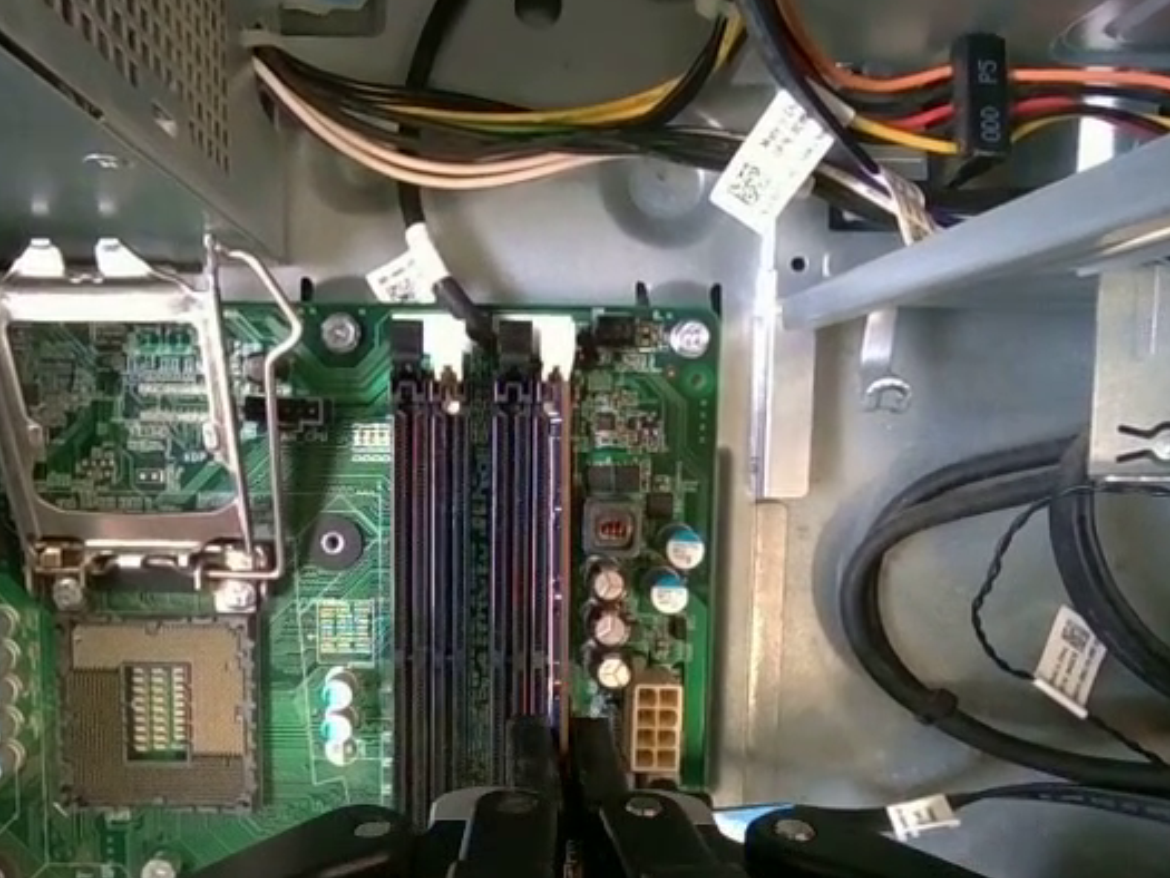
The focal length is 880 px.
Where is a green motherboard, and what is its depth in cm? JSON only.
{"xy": [642, 442], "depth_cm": 18.5}
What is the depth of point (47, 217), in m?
0.143
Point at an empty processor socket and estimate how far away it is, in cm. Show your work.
Pixel: (152, 703)
Edges: (63, 713), (252, 713)
Size in the image = 252 - 63 = 189 px
Real size ≈ 4.0 cm
Distance = focal length × real size / size in the image = 880 × 4.0 / 189 = 18.6 cm
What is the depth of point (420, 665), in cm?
18.3
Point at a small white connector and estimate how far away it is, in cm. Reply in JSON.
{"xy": [654, 729], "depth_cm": 17.9}
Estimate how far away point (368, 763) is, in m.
0.190
